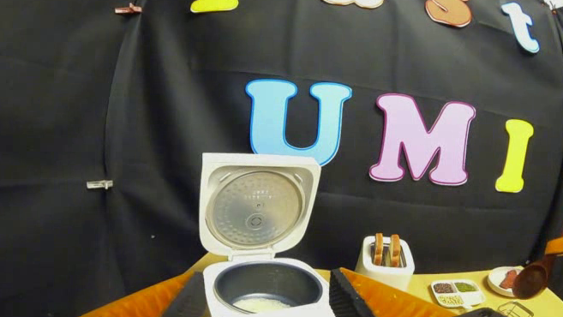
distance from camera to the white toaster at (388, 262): 550 millimeters.
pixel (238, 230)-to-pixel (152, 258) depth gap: 364 millimeters.
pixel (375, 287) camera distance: 120 millimeters.
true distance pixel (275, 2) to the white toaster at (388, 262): 941 millimeters.
